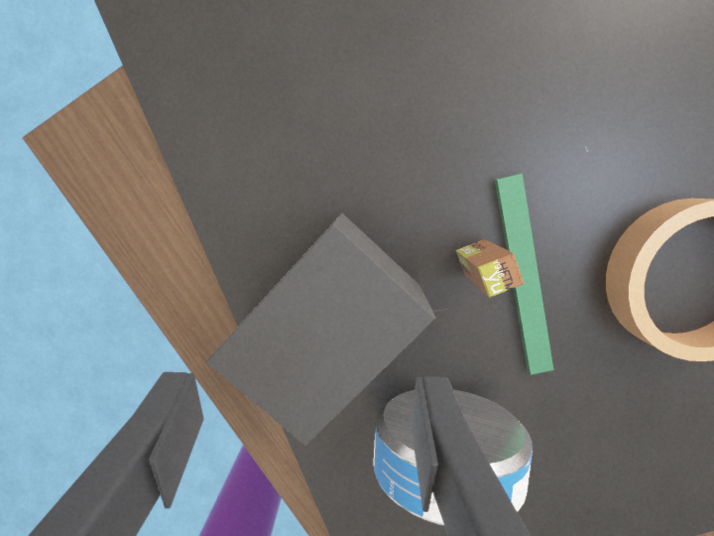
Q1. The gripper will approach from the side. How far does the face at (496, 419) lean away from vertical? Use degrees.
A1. 0

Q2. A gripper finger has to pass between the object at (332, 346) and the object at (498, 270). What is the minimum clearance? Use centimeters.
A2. 2.8

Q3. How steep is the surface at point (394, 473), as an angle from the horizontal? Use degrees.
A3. 51

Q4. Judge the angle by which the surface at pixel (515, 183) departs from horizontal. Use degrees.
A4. 0

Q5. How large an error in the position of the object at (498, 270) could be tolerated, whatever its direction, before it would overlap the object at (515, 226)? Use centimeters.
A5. 1.0

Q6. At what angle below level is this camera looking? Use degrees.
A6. 79

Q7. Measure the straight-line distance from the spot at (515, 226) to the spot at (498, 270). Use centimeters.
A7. 5.7

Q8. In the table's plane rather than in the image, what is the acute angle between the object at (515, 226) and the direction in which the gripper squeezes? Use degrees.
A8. 75

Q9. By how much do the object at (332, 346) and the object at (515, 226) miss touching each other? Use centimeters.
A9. 5.6

